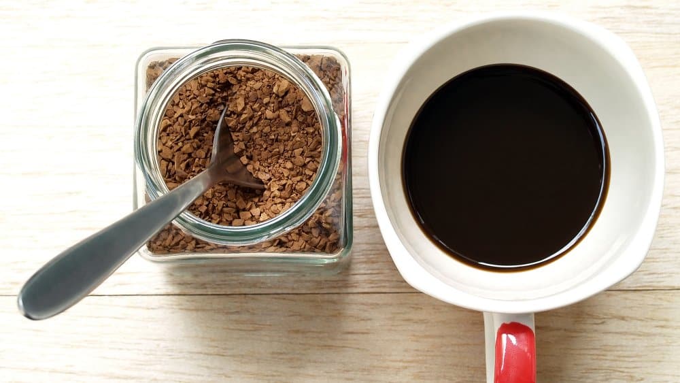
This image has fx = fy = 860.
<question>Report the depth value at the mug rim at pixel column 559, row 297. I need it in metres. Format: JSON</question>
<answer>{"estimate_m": 0.294}</answer>
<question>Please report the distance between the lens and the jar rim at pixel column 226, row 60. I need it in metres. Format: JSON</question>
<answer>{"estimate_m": 0.316}</answer>
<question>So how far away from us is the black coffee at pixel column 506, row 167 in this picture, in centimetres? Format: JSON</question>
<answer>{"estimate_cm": 33.6}</answer>
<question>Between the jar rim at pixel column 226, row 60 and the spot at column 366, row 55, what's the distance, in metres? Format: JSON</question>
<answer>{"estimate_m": 0.077}</answer>
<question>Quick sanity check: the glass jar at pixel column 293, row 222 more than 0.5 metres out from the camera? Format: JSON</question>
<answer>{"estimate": false}</answer>
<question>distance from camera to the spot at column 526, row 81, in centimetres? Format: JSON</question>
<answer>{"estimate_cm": 33.5}</answer>
